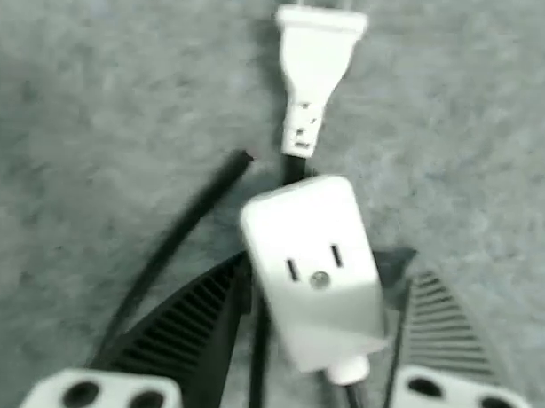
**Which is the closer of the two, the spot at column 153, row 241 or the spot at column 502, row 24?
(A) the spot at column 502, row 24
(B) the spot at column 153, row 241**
A

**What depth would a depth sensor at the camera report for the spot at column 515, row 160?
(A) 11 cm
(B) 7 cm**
A

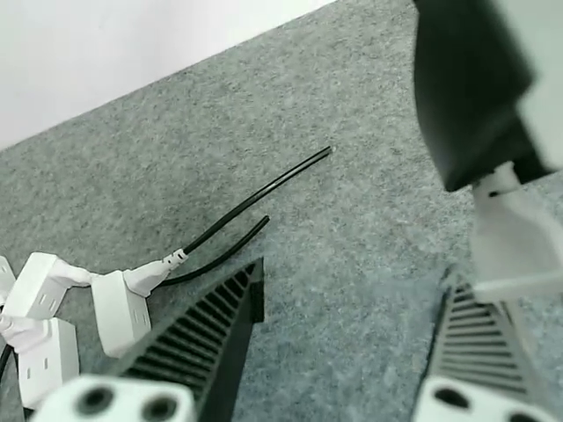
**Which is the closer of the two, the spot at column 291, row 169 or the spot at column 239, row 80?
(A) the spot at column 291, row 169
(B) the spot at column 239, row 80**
A

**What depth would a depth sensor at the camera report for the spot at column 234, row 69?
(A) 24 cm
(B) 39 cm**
B

